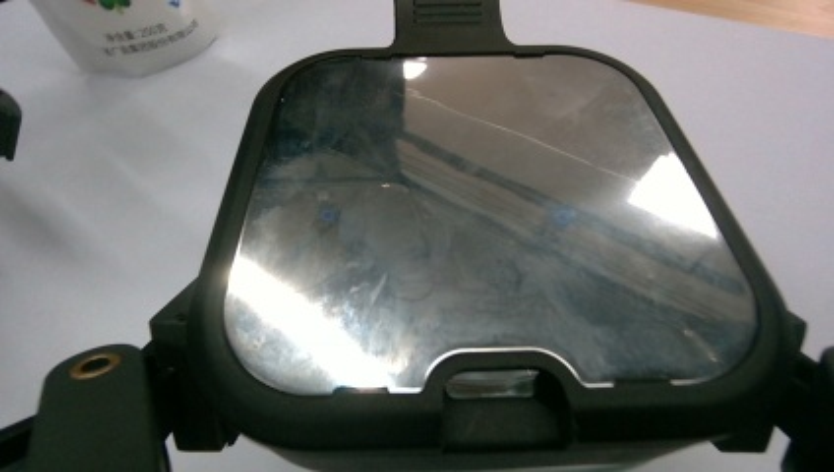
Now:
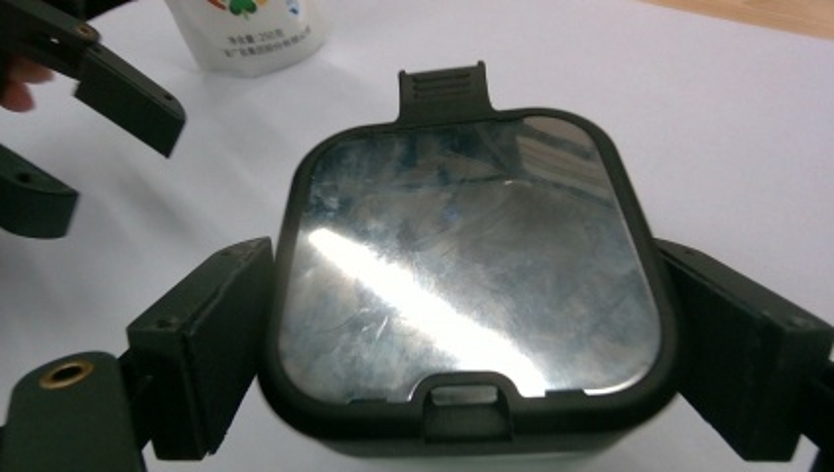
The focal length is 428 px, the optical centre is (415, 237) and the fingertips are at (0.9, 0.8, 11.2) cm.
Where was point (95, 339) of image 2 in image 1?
out of view
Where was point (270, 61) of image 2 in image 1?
[157, 59]
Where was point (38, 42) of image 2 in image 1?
out of view
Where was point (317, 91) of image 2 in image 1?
[212, 88]
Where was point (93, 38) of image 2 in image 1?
out of view
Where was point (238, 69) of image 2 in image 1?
[123, 69]
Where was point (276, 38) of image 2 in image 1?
[159, 33]
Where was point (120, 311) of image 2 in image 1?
out of view
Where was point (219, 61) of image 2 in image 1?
[100, 61]
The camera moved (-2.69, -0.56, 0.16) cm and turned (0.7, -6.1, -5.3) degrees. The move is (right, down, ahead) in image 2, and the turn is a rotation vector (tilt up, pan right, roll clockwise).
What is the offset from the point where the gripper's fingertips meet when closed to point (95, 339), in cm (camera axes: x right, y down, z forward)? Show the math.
Match in image 1: out of view, so can't triangulate
Estimated depth ≈ 18.5 cm
Right of the camera ≈ -14.0 cm
Down from the camera ≈ 4.5 cm
Offset = (right, down, depth) - fingertips = (-14.0, 4.5, 18.5) - (0.9, 0.8, 11.2) = (-14.9, 3.7, 7.3) cm
Would closing now pinch that exact spot? no
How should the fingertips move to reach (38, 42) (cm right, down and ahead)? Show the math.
Match in image 1: out of view, so can't triangulate
Estimated depth ≈ 16.4 cm
Right of the camera = (x - centre x) × depth / focal length = (38 - 415) × 16.4 / 428 = -14.4 cm
Down from the camera = (y - centre y) × depth / focal length = (42 - 237) × 16.4 / 428 = -7.5 cm
Offset = (right, down, depth) - fingertips = (-14.4, -7.5, 16.4) - (0.9, 0.8, 11.2) = (-15.3, -8.3, 5.2) cm
Would closing now pinch that exact spot? no
